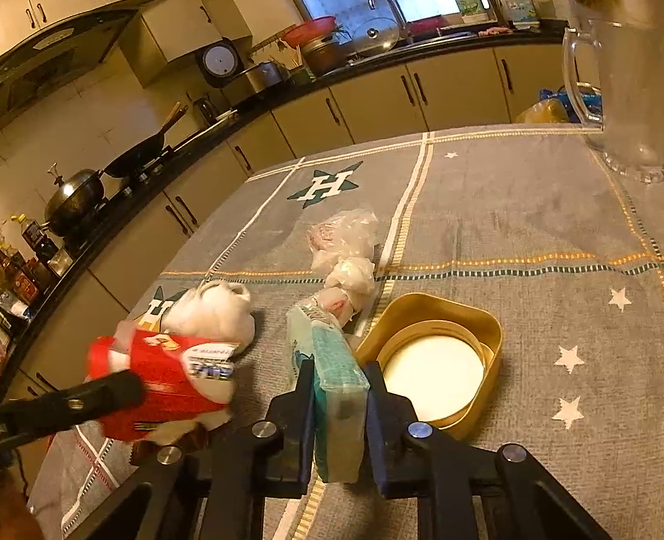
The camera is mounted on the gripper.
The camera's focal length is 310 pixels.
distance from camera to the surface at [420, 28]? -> 48.8in.
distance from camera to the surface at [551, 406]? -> 4.3in.
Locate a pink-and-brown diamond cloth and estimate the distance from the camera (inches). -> Not in the image.
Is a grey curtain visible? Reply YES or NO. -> NO.
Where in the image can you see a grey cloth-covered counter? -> [570, 243]
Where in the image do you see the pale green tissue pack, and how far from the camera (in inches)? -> [339, 395], 3.7in
